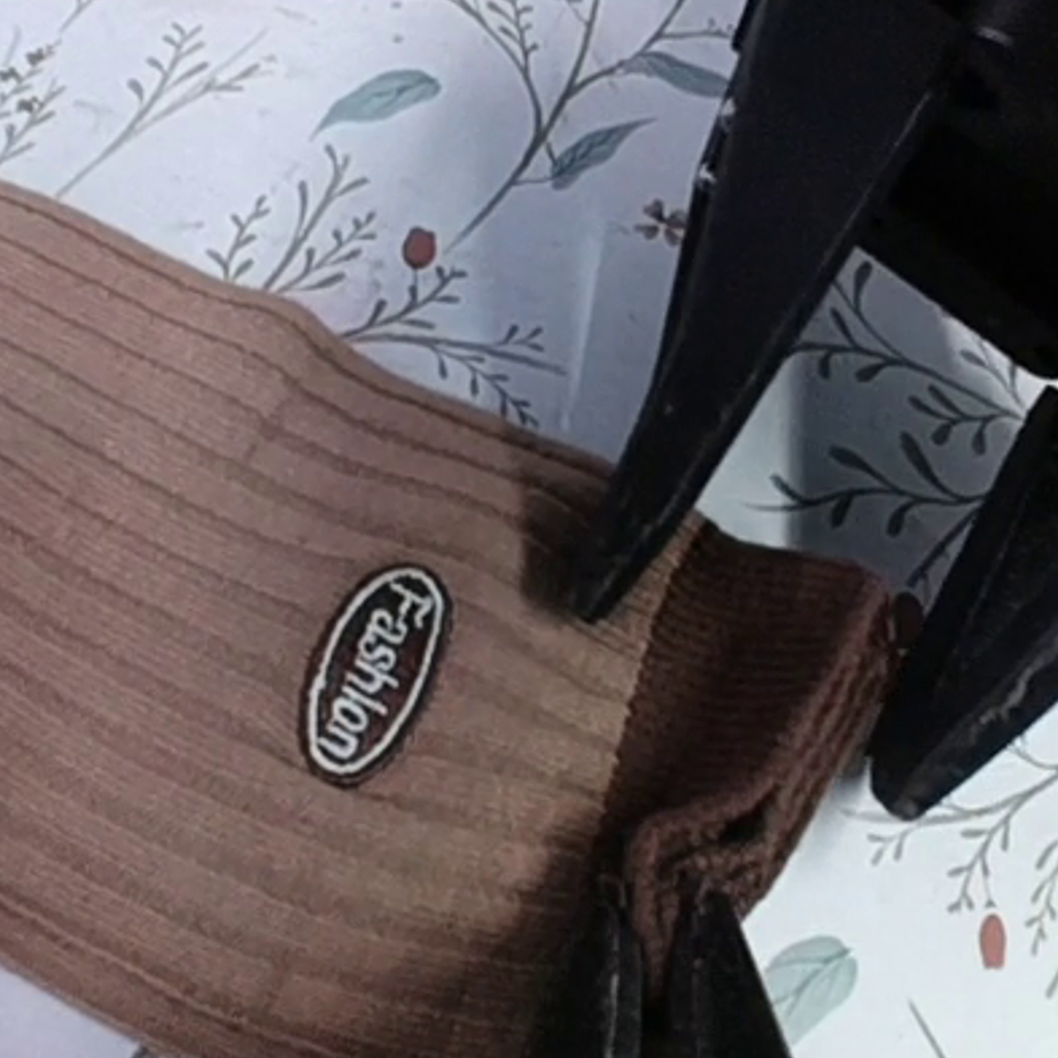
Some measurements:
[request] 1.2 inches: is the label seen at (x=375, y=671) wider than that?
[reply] Nope
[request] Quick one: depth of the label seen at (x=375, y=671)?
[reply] 9.9 centimeters
